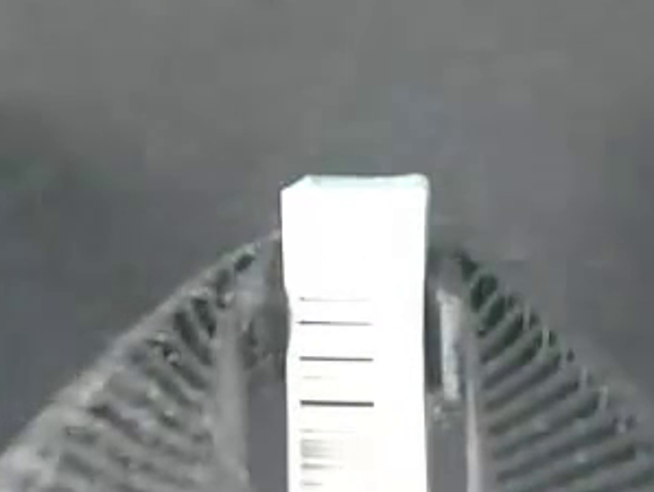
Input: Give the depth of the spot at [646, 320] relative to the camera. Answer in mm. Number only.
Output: 207
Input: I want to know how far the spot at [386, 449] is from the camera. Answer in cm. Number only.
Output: 12.8
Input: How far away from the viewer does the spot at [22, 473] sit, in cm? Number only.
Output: 9.6
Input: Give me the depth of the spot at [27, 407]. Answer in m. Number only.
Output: 0.222
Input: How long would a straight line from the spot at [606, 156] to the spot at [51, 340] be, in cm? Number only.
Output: 12.4
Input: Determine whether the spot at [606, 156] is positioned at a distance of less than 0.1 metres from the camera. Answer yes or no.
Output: No.
